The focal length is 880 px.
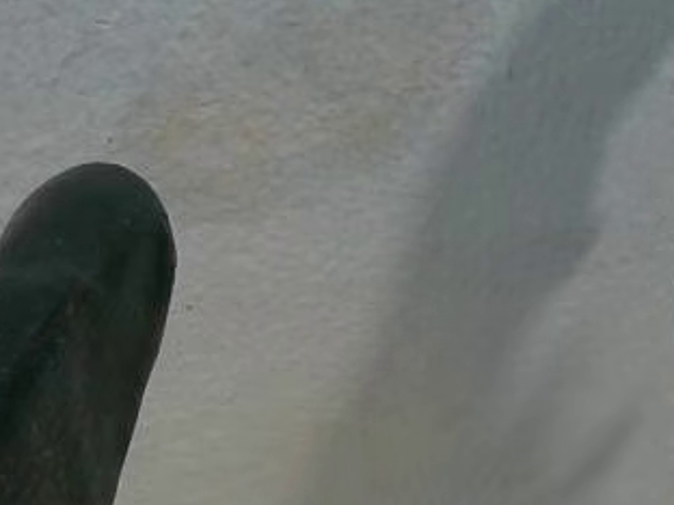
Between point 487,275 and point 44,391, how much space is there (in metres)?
0.17

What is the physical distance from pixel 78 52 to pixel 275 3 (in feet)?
0.13

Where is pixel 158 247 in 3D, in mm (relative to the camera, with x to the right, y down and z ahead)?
(-19, -1, 96)

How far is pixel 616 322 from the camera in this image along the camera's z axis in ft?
0.80

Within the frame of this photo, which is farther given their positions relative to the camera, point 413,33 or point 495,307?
point 495,307

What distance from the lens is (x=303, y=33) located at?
0.18 metres

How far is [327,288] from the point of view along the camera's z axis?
0.700ft

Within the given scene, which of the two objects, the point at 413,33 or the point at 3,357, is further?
the point at 413,33

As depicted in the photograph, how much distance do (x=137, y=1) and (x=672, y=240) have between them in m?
0.15

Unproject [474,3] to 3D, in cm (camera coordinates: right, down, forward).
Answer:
(2.9, -5.4, 18.3)

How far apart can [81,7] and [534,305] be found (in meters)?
0.14

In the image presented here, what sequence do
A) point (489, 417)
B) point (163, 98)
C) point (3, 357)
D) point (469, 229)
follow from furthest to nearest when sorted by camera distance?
point (489, 417) > point (469, 229) > point (163, 98) > point (3, 357)

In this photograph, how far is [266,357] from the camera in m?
0.22

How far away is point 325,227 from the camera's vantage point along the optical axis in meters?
0.20

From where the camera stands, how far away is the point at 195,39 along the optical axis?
173 millimetres

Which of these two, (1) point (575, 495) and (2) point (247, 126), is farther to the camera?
(1) point (575, 495)

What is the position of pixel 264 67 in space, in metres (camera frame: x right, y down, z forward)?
(-0.015, -0.038, 0.180)

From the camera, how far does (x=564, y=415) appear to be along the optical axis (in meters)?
0.26

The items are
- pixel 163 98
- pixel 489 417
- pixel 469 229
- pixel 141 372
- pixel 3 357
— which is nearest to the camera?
pixel 3 357

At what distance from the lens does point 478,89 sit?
0.19 m

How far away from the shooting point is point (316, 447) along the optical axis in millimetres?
240

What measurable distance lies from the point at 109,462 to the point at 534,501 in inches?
8.57

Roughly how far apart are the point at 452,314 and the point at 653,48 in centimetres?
8.2
